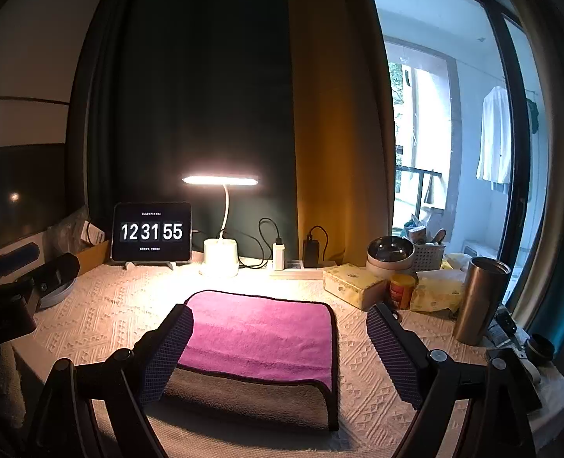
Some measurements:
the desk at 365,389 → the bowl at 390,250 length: 375 millimetres
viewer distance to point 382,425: 195 millimetres
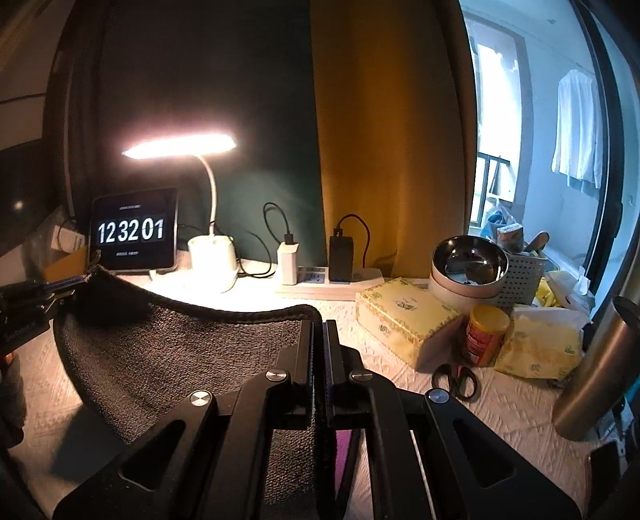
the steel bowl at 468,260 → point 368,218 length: 181 millimetres
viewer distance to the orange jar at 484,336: 231 millimetres
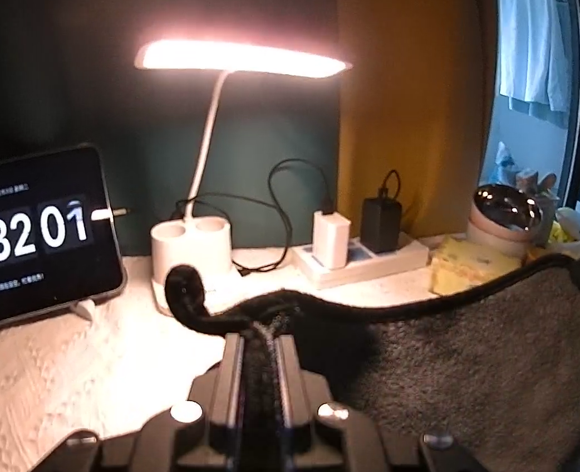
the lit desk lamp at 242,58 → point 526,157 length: 2356 millimetres
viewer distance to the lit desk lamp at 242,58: 216 millimetres
